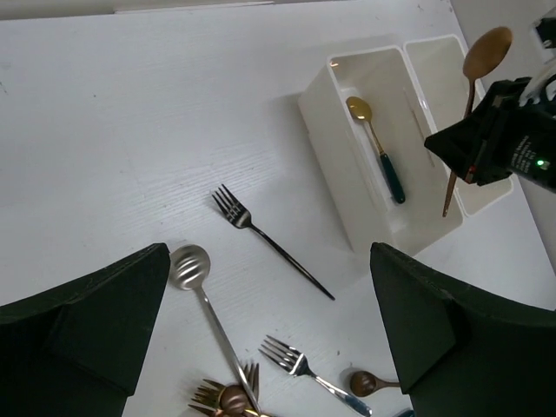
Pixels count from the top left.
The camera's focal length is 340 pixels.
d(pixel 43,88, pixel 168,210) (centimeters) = 17.3
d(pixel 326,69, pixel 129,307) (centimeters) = 37.0
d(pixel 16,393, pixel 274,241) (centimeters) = 36.6
